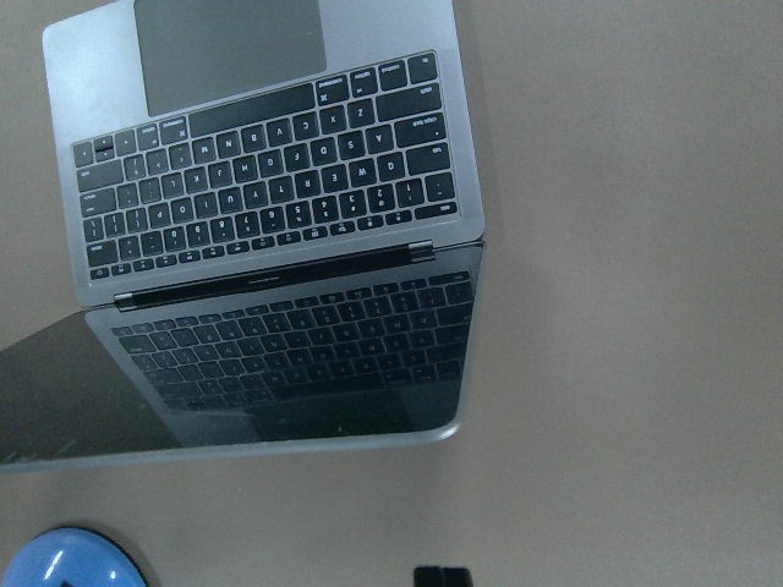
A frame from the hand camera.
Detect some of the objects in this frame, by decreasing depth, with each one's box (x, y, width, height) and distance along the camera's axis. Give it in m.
blue round object: [0, 528, 146, 59]; 0.426 m
silver laptop: [43, 0, 440, 311]; 0.392 m

